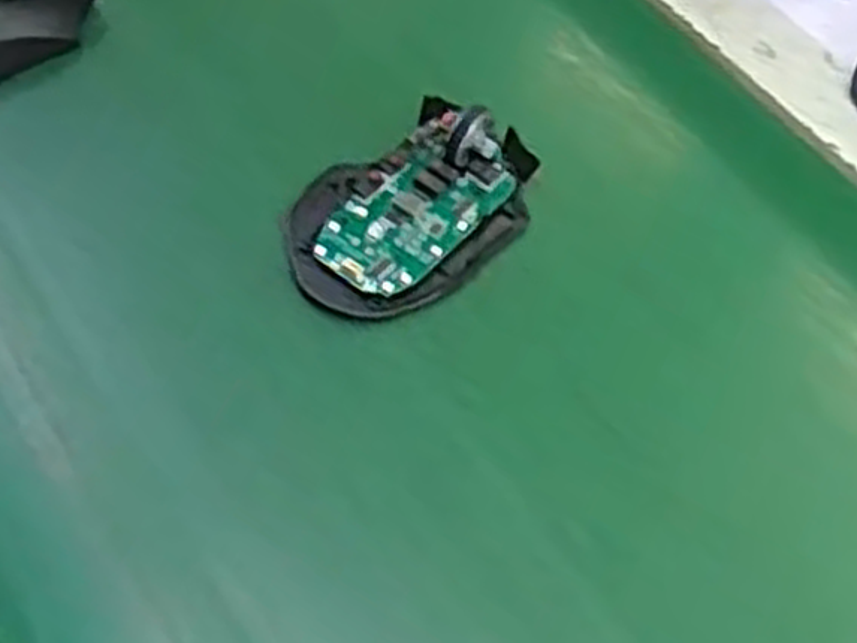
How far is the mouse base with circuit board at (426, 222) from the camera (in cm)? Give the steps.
Opposite edges: (302, 296), (519, 137)
Physical size ≈ 10.9 cm
Apparent size = √((519 - 302)² + (296 - 137)²) = 269 px
Focal length ≈ 1170 px
Distance = focal length × physical size / apparent size = 1170 × 10.9 / 269 = 47.4 cm
